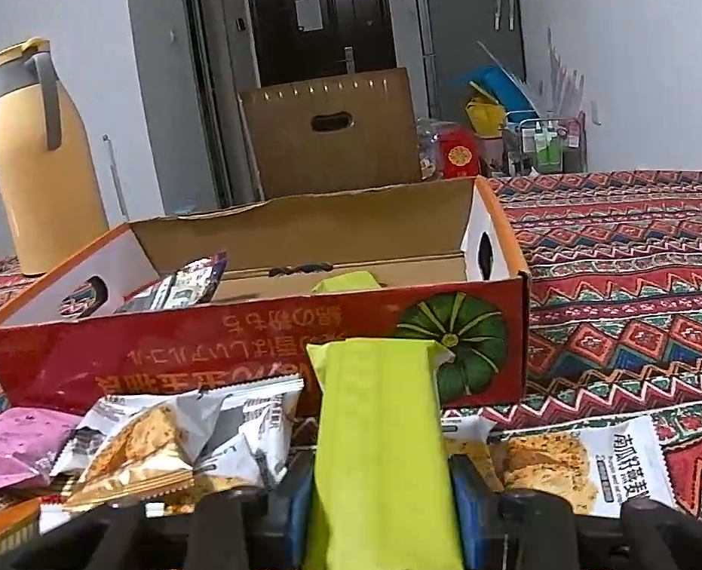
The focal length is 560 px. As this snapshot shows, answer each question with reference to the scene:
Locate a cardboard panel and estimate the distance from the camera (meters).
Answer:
(333, 130), 1.251 meters

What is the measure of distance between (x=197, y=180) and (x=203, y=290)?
3.16 metres

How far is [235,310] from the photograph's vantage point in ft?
0.87

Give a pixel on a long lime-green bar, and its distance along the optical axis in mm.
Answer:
[375,432], 131 mm

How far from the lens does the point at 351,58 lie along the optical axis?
15.113 feet

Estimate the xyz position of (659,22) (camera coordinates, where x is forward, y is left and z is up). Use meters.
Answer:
(1.142, -0.753, 0.678)

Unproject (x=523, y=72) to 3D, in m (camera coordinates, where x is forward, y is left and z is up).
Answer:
(2.853, -0.934, 1.197)

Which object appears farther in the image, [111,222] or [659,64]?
[111,222]

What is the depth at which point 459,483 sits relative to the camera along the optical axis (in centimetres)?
11.3

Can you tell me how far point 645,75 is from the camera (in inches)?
51.18

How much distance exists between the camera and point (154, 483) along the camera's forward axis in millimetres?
196

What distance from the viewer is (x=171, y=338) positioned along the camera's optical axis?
277 millimetres

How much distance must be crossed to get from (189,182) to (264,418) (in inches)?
126.47

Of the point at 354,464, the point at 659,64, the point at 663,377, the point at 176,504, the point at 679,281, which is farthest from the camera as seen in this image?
the point at 659,64

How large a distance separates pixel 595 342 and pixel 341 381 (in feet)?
0.72

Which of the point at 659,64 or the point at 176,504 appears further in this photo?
the point at 659,64

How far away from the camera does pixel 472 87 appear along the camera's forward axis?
2.74m

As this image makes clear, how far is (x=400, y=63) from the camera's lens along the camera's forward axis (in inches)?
180.51

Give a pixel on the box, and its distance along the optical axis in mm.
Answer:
(246, 349), 275 mm

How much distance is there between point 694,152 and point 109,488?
131.7 centimetres
